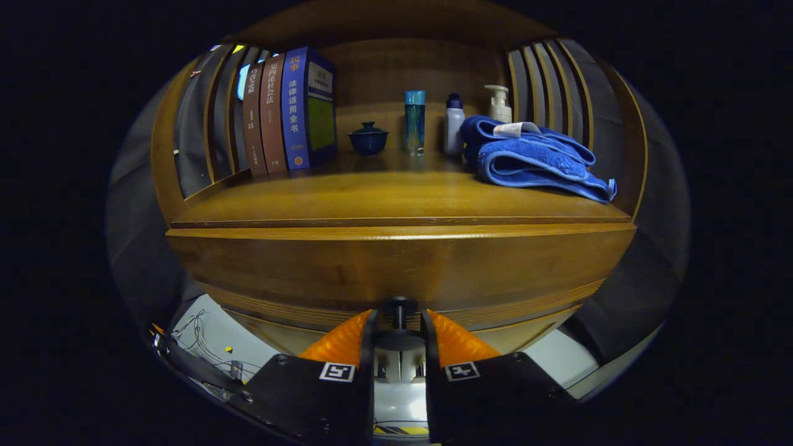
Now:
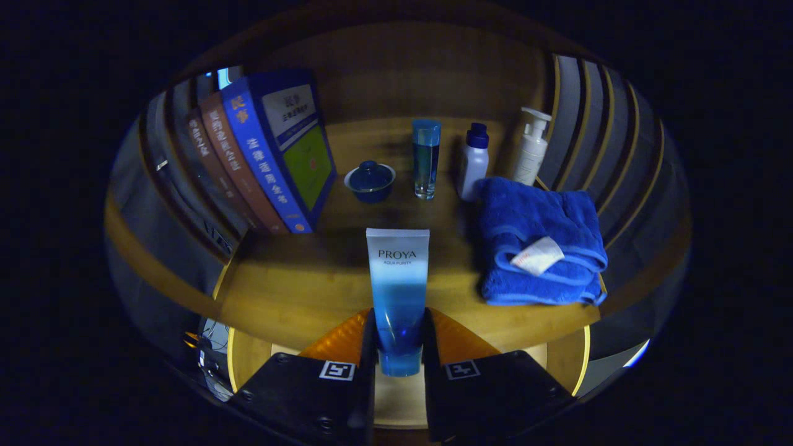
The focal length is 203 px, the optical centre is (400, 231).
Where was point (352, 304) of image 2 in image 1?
[334, 186]
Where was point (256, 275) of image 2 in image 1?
[240, 189]
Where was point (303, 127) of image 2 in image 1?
[323, 96]
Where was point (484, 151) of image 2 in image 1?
[461, 110]
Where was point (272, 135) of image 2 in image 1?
[307, 83]
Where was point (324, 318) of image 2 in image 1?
[297, 195]
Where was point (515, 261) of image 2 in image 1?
[497, 129]
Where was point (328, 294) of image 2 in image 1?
[311, 185]
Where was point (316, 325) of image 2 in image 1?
[284, 201]
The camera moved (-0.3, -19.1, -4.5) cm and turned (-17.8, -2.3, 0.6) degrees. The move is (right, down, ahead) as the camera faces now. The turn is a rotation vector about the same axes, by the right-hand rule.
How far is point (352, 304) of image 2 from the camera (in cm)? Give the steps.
Same point in image 1: (334, 186)
Lens distortion: too large to triangulate
Depth ≈ 20.2 cm
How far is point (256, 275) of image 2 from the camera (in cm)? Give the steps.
Same point in image 1: (240, 189)
Lens distortion: too large to triangulate
Depth ≈ 22.5 cm
